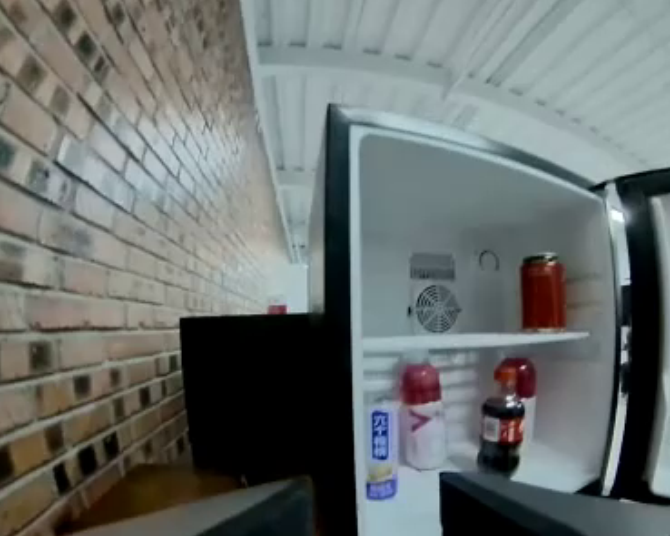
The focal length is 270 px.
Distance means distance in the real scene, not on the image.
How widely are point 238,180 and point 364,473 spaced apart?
147.9cm

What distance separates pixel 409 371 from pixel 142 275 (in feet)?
1.989

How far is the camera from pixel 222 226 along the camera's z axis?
1.189 metres

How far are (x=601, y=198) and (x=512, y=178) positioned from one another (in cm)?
16.9

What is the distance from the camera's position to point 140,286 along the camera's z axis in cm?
57.0

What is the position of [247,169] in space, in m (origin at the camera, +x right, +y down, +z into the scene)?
(-0.498, -0.573, 1.592)

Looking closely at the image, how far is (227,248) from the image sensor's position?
4.163 feet

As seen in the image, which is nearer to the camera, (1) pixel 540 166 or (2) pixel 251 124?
(1) pixel 540 166

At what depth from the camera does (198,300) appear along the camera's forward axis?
91.2cm

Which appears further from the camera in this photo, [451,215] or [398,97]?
[398,97]

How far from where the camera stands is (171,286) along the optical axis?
0.720 meters

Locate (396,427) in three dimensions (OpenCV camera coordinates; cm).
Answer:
(7.2, 18.8, 28.1)

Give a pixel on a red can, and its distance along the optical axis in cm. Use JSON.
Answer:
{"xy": [545, 291], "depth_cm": 31.9}

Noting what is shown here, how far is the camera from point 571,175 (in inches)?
11.54

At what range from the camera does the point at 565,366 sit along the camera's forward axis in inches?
12.56

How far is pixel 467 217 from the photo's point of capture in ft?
1.321

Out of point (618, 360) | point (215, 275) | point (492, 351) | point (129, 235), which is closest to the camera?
point (618, 360)
